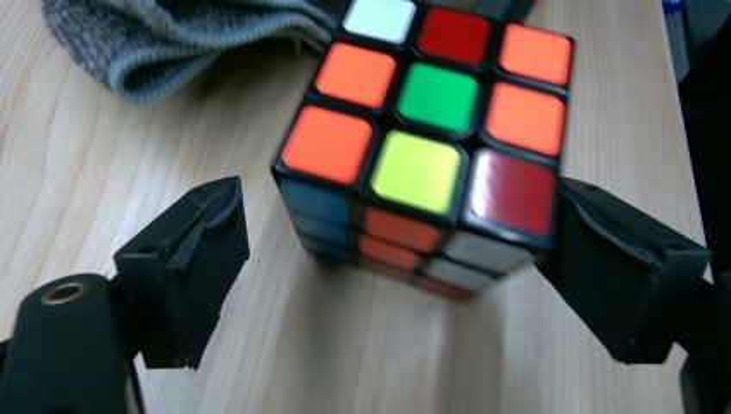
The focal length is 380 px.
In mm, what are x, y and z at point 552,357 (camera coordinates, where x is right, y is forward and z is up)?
(57, 113, -46)

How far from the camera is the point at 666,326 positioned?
62mm

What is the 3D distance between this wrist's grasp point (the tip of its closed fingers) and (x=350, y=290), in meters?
0.03

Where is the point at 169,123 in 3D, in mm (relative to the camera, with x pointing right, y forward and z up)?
(-76, 144, 32)

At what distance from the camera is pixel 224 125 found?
0.472 ft

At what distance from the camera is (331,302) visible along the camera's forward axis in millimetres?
119

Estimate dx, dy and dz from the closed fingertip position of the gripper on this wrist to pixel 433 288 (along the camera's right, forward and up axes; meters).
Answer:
(0.011, 0.006, -0.024)

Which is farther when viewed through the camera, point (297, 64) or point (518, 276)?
point (297, 64)

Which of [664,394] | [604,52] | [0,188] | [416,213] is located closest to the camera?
[416,213]

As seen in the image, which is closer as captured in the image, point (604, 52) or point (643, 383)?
point (643, 383)

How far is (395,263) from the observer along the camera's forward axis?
0.347 feet

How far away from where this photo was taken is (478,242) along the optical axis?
7.6 centimetres

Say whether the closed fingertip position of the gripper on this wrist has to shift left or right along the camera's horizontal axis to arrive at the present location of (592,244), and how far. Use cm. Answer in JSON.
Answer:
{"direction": "right", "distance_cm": 3.2}

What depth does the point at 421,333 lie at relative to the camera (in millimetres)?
115

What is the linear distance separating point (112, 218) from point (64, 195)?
0.02 meters

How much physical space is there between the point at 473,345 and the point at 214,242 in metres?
0.08

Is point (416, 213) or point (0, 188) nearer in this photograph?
point (416, 213)

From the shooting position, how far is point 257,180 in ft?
0.44

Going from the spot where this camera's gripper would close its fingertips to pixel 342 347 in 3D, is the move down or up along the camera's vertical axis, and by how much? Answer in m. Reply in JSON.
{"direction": "down", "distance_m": 0.041}

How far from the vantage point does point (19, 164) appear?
13.5 cm

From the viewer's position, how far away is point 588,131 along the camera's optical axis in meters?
0.15

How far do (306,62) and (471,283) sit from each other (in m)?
0.11

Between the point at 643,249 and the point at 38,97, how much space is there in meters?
0.20

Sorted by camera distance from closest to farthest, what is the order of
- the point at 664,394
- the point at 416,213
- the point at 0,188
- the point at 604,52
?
the point at 416,213, the point at 664,394, the point at 0,188, the point at 604,52

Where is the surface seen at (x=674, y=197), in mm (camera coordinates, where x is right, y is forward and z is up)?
(113, 135, 4)

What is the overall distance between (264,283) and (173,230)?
0.06m

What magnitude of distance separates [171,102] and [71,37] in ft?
0.14
